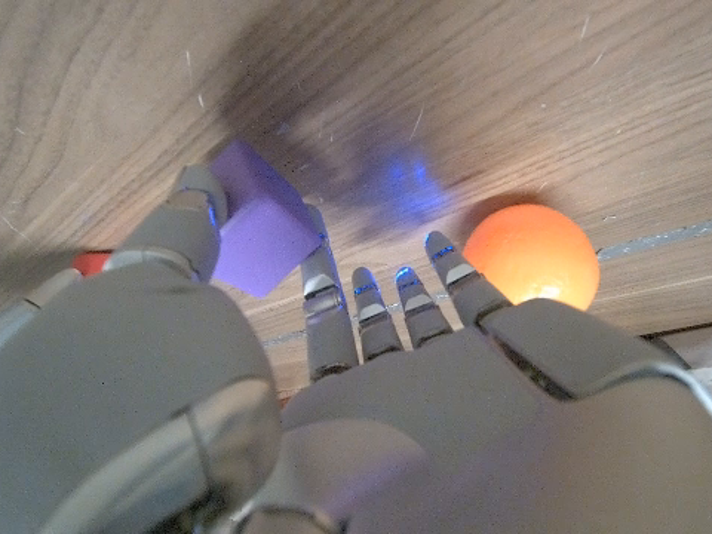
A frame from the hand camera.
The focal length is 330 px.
Question: What depth would a depth sensor at the camera report for point (64,184)?
(1) 41.6 cm
(2) 88.6 cm
(3) 19.5 cm
(4) 9.2 cm
Answer: (3)

Question: What's the distance to point (605,362) from the camera position?
(1) 1.8 cm
(2) 3.3 cm
(3) 1.0 cm
(4) 5.8 cm
Answer: (4)

Question: depth from camera for point (359,97)
(1) 14.3 cm
(2) 28.5 cm
(3) 113.1 cm
(4) 56.8 cm
Answer: (1)

Question: does the camera sit more than 7.9 cm from point (117,172)
(1) No
(2) Yes
Answer: (2)

Question: What's the range from the camera to point (570,233)?
(1) 29.8 cm
(2) 4.8 cm
(3) 8.8 cm
(4) 16.2 cm
Answer: (4)

